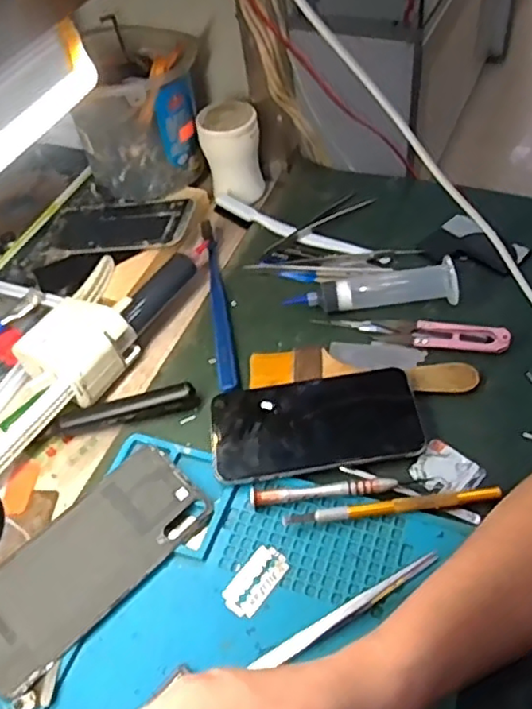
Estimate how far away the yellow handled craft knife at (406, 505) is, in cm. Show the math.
Edge pixels: (283, 521), (503, 493)
Actual size across the line of sight ≈ 13.8 cm
Size in the image = √((503 - 283)² + (521 - 493)²) = 222 px
Focal length ≈ 620 px
Distance from the camera = focal length × actual size / size in the image = 620 × 13.8 / 222 = 38.5 cm
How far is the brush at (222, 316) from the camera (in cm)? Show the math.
Edge pixels: (206, 221), (230, 391)
Actual size across the line of sight ≈ 14.2 cm
Size in the image = √((230 - 206)² + (391 - 221)²) = 172 px
Distance from the camera = focal length × actual size / size in the image = 620 × 14.2 / 172 = 51.2 cm
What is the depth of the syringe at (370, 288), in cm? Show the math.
Edge pixels: (283, 301), (459, 290)
Actual size across the line of sight ≈ 14.1 cm
Size in the image = √((459 - 283)² + (301 - 290)²) = 176 px
Distance from the camera = focal length × actual size / size in the image = 620 × 14.1 / 176 = 49.7 cm
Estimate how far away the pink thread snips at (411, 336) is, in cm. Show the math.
Edge pixels: (311, 322), (512, 341)
Actual size across the line of sight ≈ 15.5 cm
Size in the image = √((512 - 311)² + (341 - 322)²) = 202 px
Distance from the camera = focal length × actual size / size in the image = 620 × 15.5 / 202 = 47.6 cm
